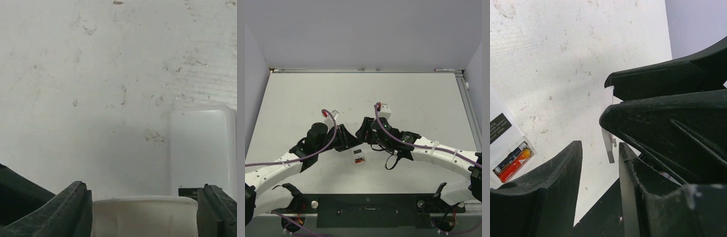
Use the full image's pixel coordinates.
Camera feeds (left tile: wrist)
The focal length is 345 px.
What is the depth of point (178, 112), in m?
0.285
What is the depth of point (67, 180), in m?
0.364
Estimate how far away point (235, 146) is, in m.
0.272
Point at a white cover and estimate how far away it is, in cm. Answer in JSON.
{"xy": [143, 235], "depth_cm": 14.9}
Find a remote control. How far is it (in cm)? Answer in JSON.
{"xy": [204, 148], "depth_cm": 27.2}
